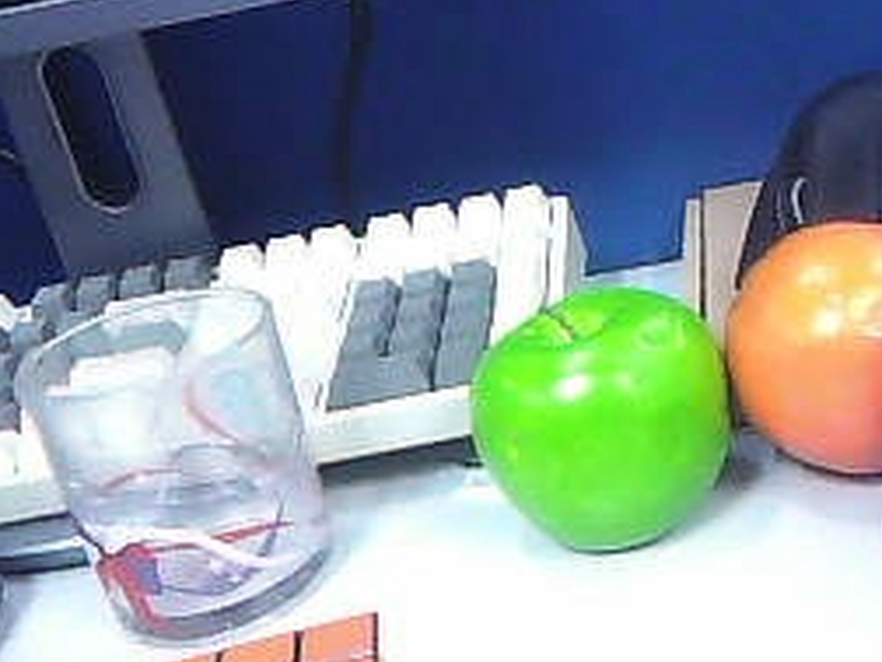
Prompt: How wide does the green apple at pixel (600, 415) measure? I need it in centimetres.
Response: 8 cm

